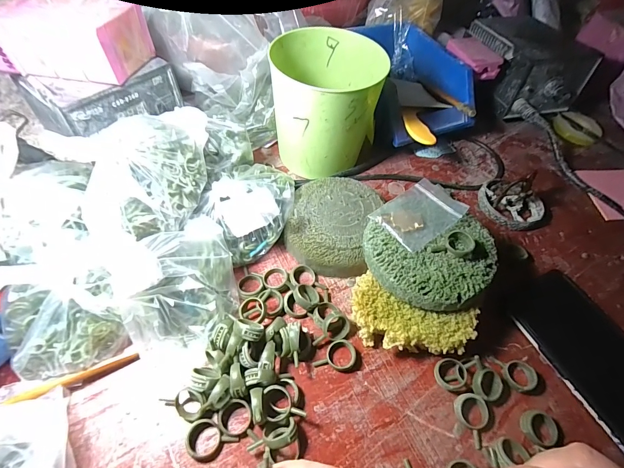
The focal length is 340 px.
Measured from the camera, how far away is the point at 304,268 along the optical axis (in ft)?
1.04

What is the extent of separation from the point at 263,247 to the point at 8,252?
197 millimetres

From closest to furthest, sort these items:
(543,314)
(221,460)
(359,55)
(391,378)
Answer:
(221,460)
(391,378)
(543,314)
(359,55)

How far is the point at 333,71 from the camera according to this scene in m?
0.38

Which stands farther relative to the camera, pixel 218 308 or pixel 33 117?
pixel 33 117

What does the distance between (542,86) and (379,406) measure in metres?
0.45

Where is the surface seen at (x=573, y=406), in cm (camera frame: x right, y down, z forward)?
(20.7, 13.7, 26.6)

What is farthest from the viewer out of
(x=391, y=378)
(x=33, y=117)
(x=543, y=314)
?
(x=33, y=117)

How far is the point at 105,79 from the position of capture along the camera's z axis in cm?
30.8

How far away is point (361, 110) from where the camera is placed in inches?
12.48

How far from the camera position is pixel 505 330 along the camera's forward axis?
0.978 feet

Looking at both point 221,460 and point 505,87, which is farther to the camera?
point 505,87

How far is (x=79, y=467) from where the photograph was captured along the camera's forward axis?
0.729 ft

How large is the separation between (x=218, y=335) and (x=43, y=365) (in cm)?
12.2

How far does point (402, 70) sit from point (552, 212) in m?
0.27

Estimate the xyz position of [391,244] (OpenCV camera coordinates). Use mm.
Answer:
(64, 9, 269)

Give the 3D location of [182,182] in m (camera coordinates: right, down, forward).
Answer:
(-0.107, -0.042, 0.278)

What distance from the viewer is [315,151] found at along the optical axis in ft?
1.15

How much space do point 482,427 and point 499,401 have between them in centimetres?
2.9

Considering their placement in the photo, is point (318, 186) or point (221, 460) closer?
point (221, 460)

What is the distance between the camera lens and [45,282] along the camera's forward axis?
0.24 meters

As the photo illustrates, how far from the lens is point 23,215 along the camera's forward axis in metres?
0.28

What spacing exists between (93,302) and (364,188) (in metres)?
0.25
